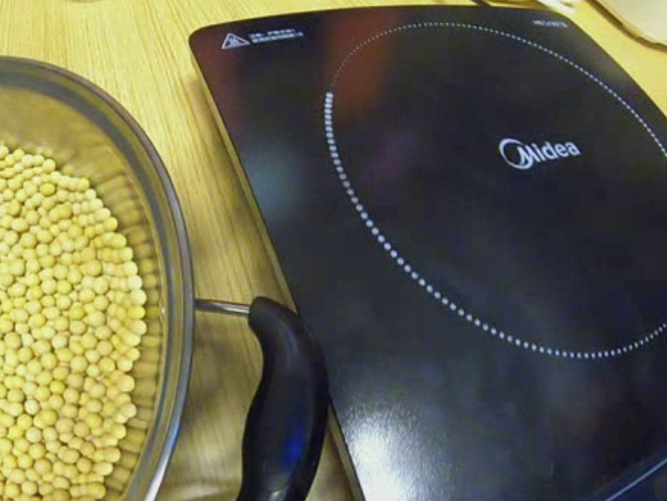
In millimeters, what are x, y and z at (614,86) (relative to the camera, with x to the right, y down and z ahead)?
(167, -109, 234)

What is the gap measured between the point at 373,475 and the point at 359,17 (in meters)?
0.231

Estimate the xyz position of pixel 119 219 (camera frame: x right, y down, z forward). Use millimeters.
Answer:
(-84, -16, 180)

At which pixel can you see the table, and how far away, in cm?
(199, 2), 29.3 cm

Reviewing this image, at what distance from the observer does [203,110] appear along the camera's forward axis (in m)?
0.241

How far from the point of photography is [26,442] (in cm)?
14.0

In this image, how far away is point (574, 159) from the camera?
198 mm

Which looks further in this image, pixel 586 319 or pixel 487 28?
pixel 487 28

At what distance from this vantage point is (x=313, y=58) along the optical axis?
206 millimetres

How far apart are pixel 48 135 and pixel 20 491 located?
0.169 m

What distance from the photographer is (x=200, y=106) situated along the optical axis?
0.795ft

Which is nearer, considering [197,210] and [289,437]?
[289,437]

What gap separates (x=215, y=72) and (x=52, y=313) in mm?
135

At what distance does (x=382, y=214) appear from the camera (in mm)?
170

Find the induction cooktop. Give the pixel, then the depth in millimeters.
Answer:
(502,263), 168 millimeters

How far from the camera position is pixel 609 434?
0.474 feet

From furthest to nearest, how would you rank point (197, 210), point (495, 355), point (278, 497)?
point (197, 210), point (495, 355), point (278, 497)

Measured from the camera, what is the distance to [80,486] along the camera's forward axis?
13.4 centimetres

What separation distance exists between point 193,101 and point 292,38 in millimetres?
68
